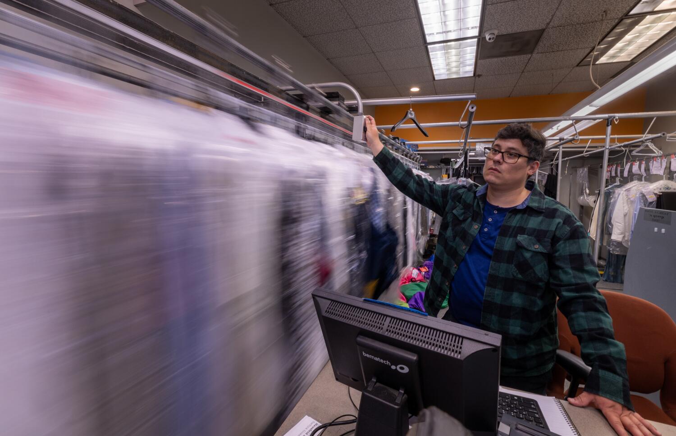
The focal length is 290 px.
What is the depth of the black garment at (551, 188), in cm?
415.2
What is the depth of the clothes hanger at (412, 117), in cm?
155.8
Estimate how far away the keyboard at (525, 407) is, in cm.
84.8
